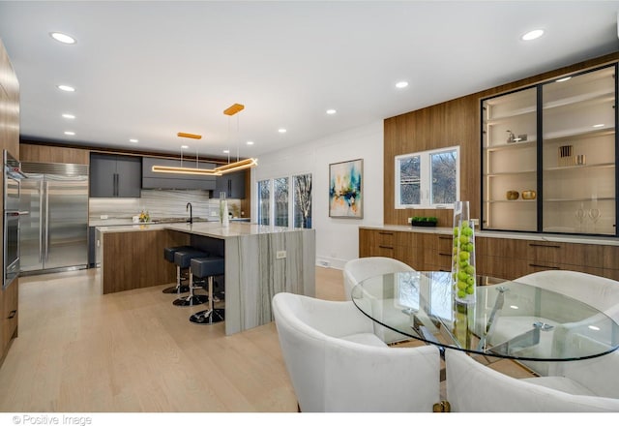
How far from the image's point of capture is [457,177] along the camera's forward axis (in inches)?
149

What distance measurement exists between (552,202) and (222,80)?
3661mm

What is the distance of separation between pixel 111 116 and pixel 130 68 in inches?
74.3

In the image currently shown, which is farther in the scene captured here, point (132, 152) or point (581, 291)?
point (132, 152)

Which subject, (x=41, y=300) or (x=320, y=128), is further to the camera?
(x=320, y=128)

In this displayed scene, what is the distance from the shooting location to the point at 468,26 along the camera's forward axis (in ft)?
7.31

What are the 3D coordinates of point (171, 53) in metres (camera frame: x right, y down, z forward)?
(-1.23, -1.42, 2.57)

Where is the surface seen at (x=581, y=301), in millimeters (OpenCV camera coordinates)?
(1608, 523, 1701)

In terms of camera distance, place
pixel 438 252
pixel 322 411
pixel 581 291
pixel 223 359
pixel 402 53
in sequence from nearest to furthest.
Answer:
1. pixel 322 411
2. pixel 581 291
3. pixel 223 359
4. pixel 402 53
5. pixel 438 252

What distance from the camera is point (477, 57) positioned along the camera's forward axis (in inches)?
106

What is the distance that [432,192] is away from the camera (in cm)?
408

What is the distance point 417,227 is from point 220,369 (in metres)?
2.99

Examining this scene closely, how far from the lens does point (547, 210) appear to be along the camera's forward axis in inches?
114

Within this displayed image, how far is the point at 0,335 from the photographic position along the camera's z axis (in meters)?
1.94

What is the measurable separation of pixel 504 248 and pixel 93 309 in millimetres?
4526

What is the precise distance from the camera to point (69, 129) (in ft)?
16.2

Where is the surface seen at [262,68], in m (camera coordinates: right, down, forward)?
(-0.47, -1.44, 2.87)

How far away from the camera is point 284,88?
3.38 m

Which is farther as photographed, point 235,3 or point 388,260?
point 388,260

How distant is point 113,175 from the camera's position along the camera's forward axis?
20.3 feet

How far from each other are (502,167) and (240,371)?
3473 mm

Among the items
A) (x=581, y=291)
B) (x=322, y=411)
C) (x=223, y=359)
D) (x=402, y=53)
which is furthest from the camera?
(x=402, y=53)

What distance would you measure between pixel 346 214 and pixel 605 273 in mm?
3456
